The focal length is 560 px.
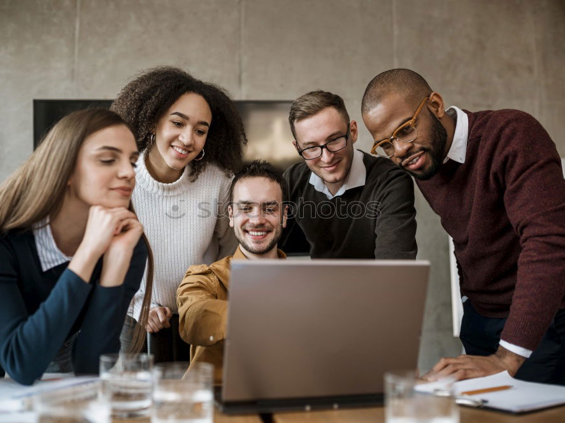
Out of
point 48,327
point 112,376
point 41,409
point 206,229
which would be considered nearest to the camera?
point 41,409

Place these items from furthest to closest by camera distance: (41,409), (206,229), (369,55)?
(369,55), (206,229), (41,409)

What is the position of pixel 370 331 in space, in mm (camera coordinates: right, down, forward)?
(164, 225, 1040)

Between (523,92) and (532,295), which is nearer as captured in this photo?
(532,295)

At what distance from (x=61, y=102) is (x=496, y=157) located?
9.47 feet

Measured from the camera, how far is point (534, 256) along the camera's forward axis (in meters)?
1.49

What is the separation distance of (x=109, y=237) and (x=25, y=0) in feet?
9.90

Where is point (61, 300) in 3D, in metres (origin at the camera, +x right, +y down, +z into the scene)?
(-0.50, 0.20, 1.24)

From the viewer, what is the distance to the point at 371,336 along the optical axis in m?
1.04

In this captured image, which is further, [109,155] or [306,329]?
[109,155]

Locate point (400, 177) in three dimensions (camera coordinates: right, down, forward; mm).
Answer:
(461, -132, 2182)

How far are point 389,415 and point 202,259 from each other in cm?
163

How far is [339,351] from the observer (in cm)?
103

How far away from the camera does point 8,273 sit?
134cm

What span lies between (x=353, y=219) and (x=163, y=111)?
899mm

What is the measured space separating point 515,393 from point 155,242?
154cm

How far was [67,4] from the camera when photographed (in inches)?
145

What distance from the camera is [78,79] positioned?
12.1ft

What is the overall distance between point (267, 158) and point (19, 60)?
176 centimetres

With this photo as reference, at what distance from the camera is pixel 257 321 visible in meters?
0.98

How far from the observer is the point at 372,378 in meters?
1.07

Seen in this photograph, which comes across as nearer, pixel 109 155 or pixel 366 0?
pixel 109 155

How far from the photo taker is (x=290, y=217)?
2.32 meters
